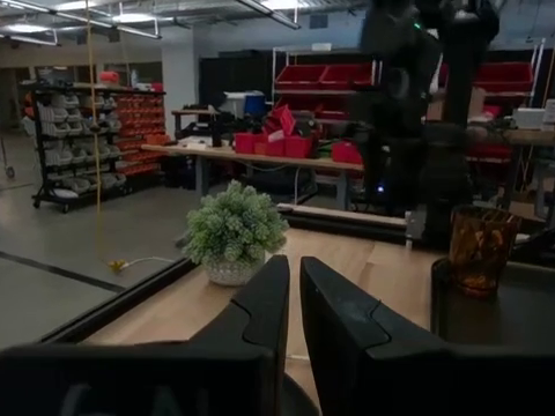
measured depth of pixel (195, 151)	2.9 m
pixel (167, 194) depth beyond pixel (503, 120)	2.9 m
pixel (0, 140) or pixel (294, 190) in front	pixel (294, 190)
